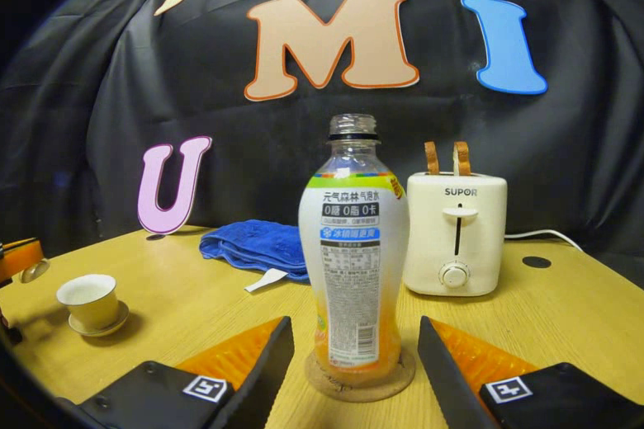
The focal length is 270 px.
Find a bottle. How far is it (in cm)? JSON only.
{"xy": [352, 203], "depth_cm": 13.0}
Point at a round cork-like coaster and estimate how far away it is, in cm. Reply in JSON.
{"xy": [333, 388], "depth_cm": 17.2}
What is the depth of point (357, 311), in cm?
14.9
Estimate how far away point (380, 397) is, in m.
0.162
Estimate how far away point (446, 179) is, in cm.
30.5
